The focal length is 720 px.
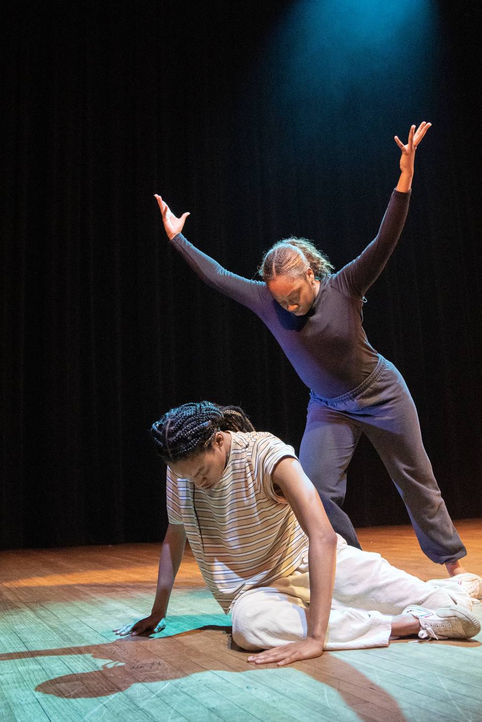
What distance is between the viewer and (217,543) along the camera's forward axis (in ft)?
5.47

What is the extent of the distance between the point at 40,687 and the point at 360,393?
1267mm

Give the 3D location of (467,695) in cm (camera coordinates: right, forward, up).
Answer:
(36, 116, -54)

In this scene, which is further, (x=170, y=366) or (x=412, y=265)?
(x=412, y=265)

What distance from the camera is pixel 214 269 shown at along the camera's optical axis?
2.42 meters

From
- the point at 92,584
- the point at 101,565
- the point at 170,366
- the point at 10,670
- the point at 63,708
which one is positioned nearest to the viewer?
the point at 63,708

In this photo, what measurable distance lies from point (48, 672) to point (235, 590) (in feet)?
1.40

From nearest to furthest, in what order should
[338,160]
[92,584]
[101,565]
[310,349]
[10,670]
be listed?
[10,670] → [310,349] → [92,584] → [101,565] → [338,160]

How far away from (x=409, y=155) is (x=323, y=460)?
97 cm

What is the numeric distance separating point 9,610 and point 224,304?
10.8ft

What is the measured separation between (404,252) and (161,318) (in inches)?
92.4

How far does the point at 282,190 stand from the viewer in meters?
5.78

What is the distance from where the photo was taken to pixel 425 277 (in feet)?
20.5

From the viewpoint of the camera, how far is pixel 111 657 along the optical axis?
158 centimetres

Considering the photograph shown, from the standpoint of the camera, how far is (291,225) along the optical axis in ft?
18.9

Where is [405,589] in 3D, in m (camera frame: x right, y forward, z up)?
(0.38, 1.68, -0.53)

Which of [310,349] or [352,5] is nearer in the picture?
[310,349]

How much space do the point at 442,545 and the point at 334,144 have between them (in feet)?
14.9

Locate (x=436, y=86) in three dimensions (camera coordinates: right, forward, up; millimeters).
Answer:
(1835, 6651, 2588)

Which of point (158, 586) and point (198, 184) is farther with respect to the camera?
point (198, 184)

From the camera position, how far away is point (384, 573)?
1682 mm

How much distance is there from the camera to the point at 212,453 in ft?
4.93

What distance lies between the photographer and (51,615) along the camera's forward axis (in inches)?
86.8
